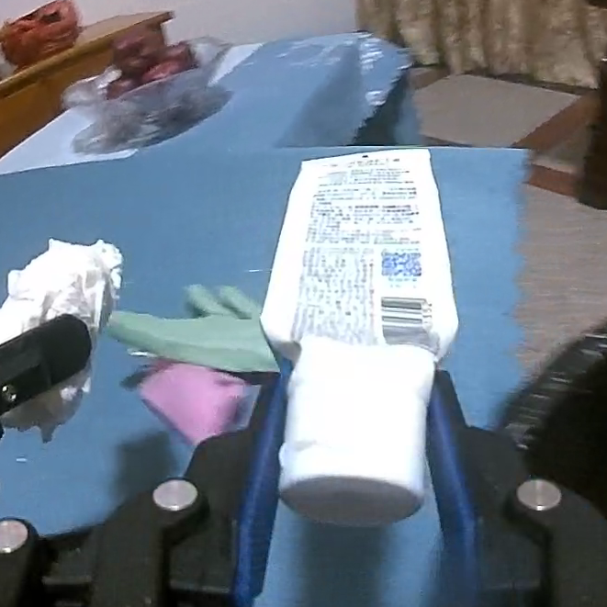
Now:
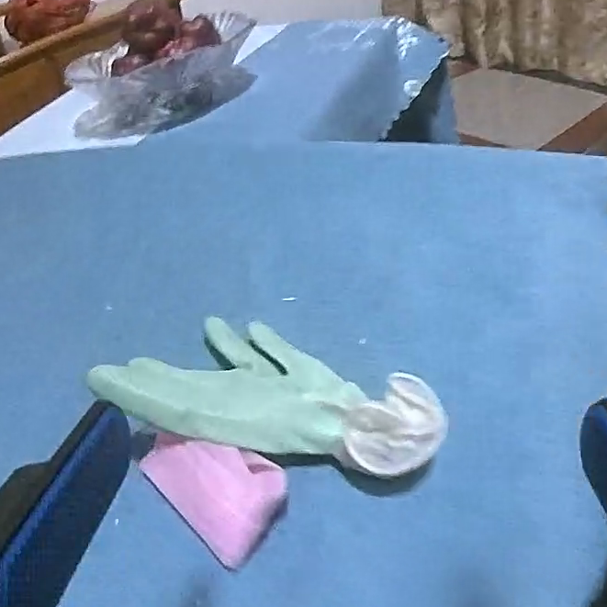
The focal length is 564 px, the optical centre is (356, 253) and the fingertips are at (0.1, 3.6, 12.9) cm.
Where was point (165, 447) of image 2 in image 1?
[156, 371]
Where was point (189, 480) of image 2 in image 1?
[171, 391]
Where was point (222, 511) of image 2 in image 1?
[196, 411]
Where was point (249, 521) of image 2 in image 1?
[215, 417]
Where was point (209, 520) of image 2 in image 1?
[185, 417]
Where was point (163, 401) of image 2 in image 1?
[155, 335]
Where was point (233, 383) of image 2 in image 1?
[209, 324]
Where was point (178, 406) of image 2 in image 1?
[167, 338]
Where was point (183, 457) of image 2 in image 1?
[168, 377]
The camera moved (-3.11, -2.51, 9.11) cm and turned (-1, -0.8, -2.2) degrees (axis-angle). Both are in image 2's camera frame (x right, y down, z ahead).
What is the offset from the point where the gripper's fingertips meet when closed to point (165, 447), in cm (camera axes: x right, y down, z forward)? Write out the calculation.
Match in image 1: (156, 371)
Lens distortion: too large to triangulate
Estimated depth ≈ 23.2 cm
Right of the camera ≈ -8.6 cm
Down from the camera ≈ 8.7 cm
From the fingertips = (right, down, depth) - fingertips = (-8.6, 8.7, 23.2) - (0.1, 3.6, 12.9) = (-8.7, 5.1, 10.3) cm
Between the fingers? no
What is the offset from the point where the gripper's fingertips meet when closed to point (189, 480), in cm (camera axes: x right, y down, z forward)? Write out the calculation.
Match in image 1: (171, 391)
Lens distortion: too large to triangulate
Estimated depth ≈ 21.6 cm
Right of the camera ≈ -7.0 cm
Down from the camera ≈ 9.5 cm
From the fingertips = (right, down, depth) - fingertips = (-7.0, 9.5, 21.6) - (0.1, 3.6, 12.9) = (-7.1, 5.9, 8.7) cm
Between the fingers? no
